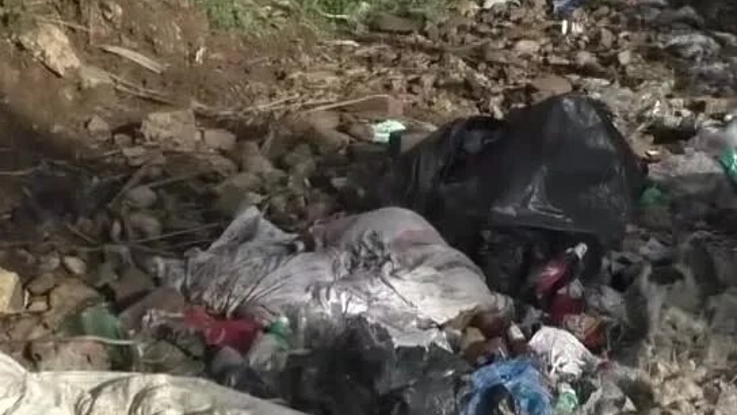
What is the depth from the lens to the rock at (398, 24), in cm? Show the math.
Edges: (368, 20), (420, 27)
Physical span across the view ≈ 19.5 cm
Span in the image = √((420 - 368)² + (27 - 20)²) = 52 px
Focal length ≈ 1410 px
Distance from the camera = focal length · physical span / span in the image = 1410 · 19.5 / 52 = 528.8 cm
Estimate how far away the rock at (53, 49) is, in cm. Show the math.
Edges: (30, 27), (79, 71)
Physical span across the view ≈ 19.8 cm
Span in the image = √((79 - 30)² + (71 - 27)²) = 66 px
Distance from the camera = focal length · physical span / span in the image = 1410 · 19.8 / 66 = 423.0 cm
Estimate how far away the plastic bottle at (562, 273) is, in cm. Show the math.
Edges: (528, 287), (588, 251)
Physical span across the view ≈ 15.9 cm
Span in the image = √((588 - 528)² + (287 - 251)²) = 70 px
Distance from the camera = focal length · physical span / span in the image = 1410 · 15.9 / 70 = 320.3 cm
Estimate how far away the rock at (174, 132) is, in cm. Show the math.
Edges: (140, 129), (200, 130)
Physical span across the view ≈ 17.6 cm
Span in the image = √((200 - 140)² + (130 - 129)²) = 60 px
Distance from the camera = focal length · physical span / span in the image = 1410 · 17.6 / 60 = 413.6 cm
